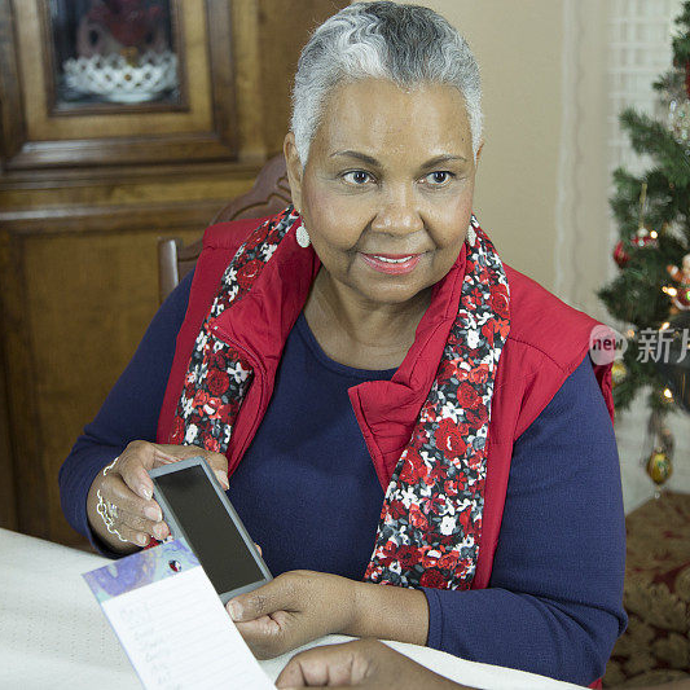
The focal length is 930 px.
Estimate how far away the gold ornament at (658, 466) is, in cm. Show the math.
Edges: (658, 450), (658, 486)
Real span ≈ 10.6 cm
Span in pixels = 486 - 450 = 36 px
Distance from the camera = focal length · real span / span in pixels = 930 · 10.6 / 36 = 273.8 cm
